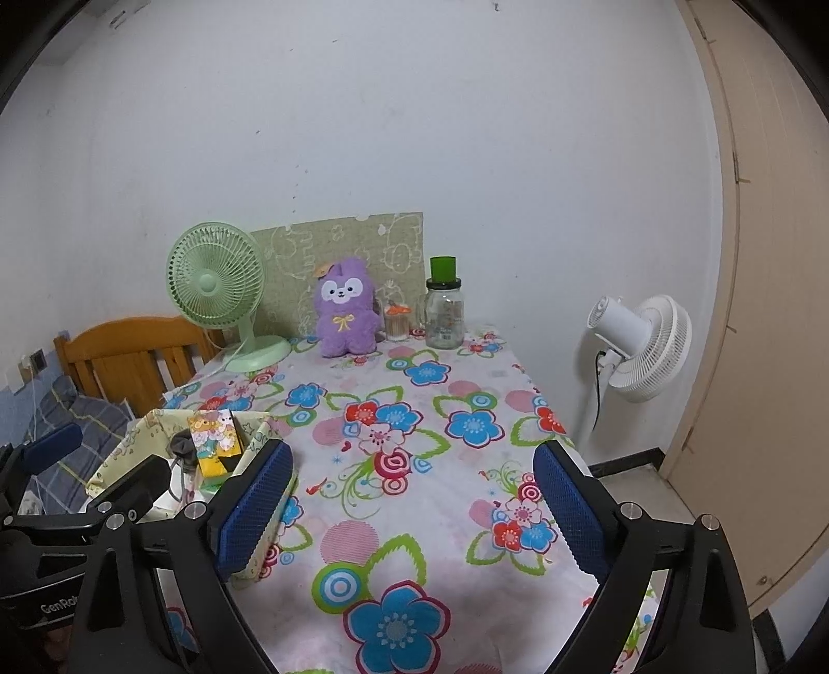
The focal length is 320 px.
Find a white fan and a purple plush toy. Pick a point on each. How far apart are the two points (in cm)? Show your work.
White fan: at (648, 340), depth ≈ 61.5 cm
Purple plush toy: at (343, 300), depth ≈ 66.1 cm
Gap in the image plane ≈ 72.1 cm
Depth gap = 66.1 - 61.5 = 4.6 cm
Straight-line distance = √(gap in the image plane² + depth gap²) = √(72.1² + 4.6²) = 72.2 cm
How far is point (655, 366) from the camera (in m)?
0.561
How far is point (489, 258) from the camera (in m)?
0.746
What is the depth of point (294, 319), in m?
0.787
